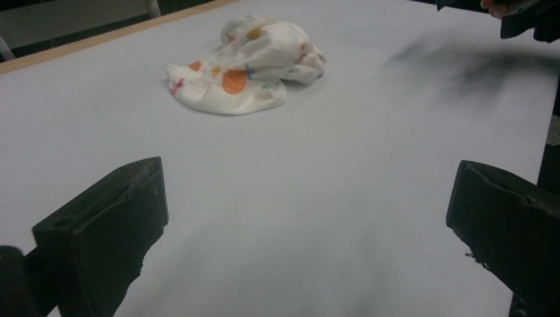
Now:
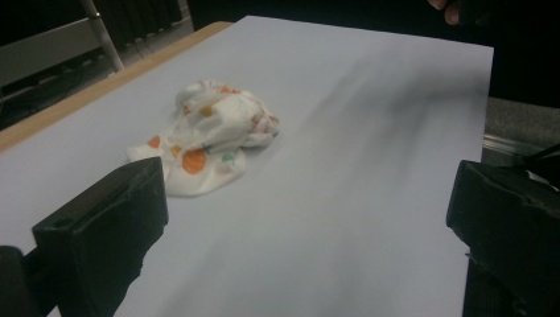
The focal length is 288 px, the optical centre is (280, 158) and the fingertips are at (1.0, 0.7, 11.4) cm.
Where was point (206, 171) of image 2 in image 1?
[245, 94]
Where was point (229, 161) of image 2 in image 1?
[270, 89]
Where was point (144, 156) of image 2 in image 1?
[184, 74]
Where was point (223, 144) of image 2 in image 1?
[266, 71]
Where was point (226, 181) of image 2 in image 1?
[264, 107]
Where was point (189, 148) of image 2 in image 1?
[231, 67]
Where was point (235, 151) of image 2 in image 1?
[276, 83]
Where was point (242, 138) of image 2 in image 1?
[286, 67]
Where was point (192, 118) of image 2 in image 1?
[237, 43]
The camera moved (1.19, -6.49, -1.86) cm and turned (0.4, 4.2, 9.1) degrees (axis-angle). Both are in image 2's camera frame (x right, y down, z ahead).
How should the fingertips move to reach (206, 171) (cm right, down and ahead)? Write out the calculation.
In image 1: (245, 94)
Lens distortion: small
Corrected for the turn = (245, 94) rotated by (-0.4, -4.2, -9.1) degrees = (214, 103)
Shift in y = 103 - 171 = -68 px
Pixels from centre = 103 - 158 = -55 px
Depth = (focal length * move down - pixels from centre * move ahead) / shift = (288 * (-6.49) - (-55) * (-1.86)) / (-68) = (-1869.12 - 102.3) / (-68) = -1971.42 / (-68) = 29.0 cm
Right of the camera = (x - centre x) * depth / focal length = (206 - 280) * 29.0 / 288 = -7.5 cm
Down from the camera = (y - centre y) * depth / focal length = (171 - 158) * 29.0 / 288 = 1.3 cm
Offset = (right, down, depth) - fingertips = (-7.5, 1.3, 29.0) - (1.0, 0.7, 11.4) = (-8.5, 0.6, 17.6) cm
Between the fingers? no
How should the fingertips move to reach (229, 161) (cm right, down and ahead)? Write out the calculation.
In image 1: (270, 89)
Lens distortion: small
Corrected for the turn = (270, 89) rotated by (-0.4, -4.2, -9.1) degrees = (238, 95)
Shift in y = 95 - 161 = -66 px
Pixels from centre = 95 - 158 = -63 px
Depth = (focal length * move down - pixels from centre * move ahead) / shift = (288 * (-6.49) - (-63) * (-1.86)) / (-66) = (-1869.12 - 117.18) / (-66) = -1986.3 / (-66) = 30.1 cm
Right of the camera = (x - centre x) * depth / focal length = (229 - 280) * 30.1 / 288 = -5.3 cm
Down from the camera = (y - centre y) * depth / focal length = (161 - 158) * 30.1 / 288 = 0.3 cm
Offset = (right, down, depth) - fingertips = (-5.3, 0.3, 30.1) - (1.0, 0.7, 11.4) = (-6.3, -0.4, 18.7) cm
Between the fingers? no
